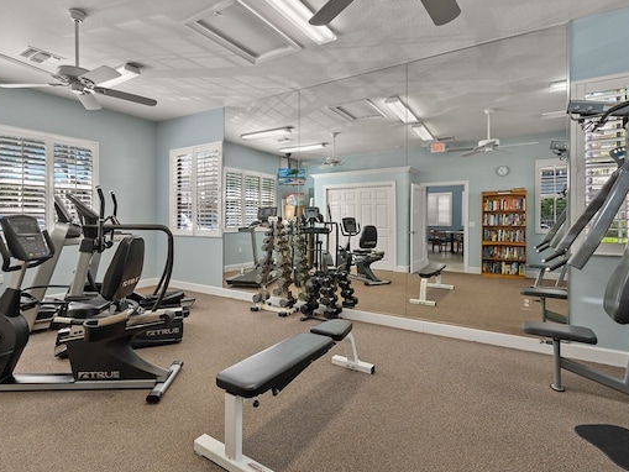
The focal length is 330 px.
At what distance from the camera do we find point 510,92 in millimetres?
3628

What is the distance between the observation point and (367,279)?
4601 mm

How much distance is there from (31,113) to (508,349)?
6799 millimetres

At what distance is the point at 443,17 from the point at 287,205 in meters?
3.39

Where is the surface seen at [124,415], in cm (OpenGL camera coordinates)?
(-126, -118, -218)

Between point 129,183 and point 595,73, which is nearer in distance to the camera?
point 595,73

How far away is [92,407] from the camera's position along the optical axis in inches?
89.3

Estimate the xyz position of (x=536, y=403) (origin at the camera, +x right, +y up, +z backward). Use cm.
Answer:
(157, -118, -246)

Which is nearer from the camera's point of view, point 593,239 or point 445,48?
point 593,239

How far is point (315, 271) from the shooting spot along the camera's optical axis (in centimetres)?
466

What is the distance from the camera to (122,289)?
96.6 inches

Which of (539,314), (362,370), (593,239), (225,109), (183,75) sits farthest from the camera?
(225,109)

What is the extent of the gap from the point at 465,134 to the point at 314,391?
3.26 meters

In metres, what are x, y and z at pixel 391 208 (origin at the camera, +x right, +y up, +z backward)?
(0.98, 0.36, -4.35)

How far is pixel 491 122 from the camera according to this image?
3.76 metres

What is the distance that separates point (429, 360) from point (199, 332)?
8.13 ft

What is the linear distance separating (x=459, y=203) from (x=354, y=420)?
279cm

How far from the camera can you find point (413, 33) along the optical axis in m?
3.38

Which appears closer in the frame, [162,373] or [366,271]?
[162,373]

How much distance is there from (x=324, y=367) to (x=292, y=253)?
220 centimetres

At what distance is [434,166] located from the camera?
13.3ft

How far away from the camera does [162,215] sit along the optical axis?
6.33 m

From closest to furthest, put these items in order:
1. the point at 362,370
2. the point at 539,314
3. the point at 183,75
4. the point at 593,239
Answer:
the point at 593,239, the point at 362,370, the point at 539,314, the point at 183,75
